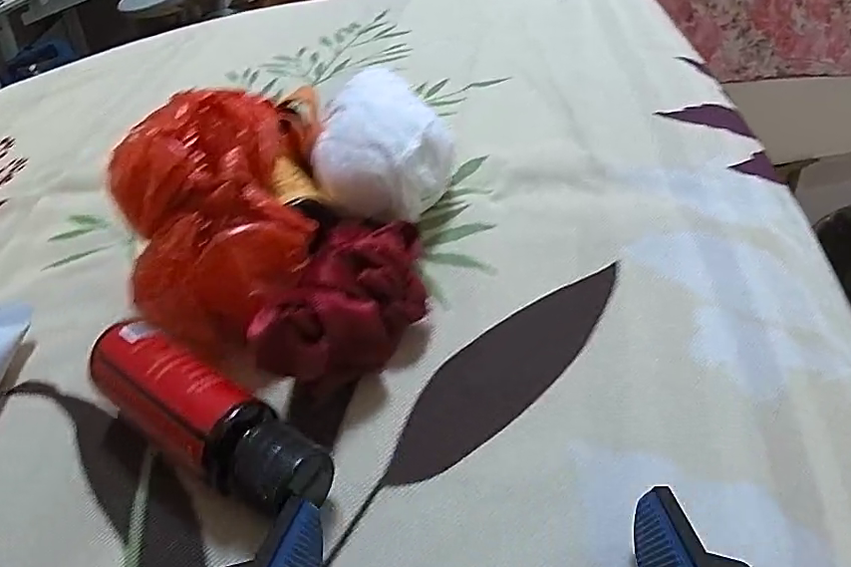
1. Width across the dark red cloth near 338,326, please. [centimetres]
3
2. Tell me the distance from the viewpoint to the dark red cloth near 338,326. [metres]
0.14
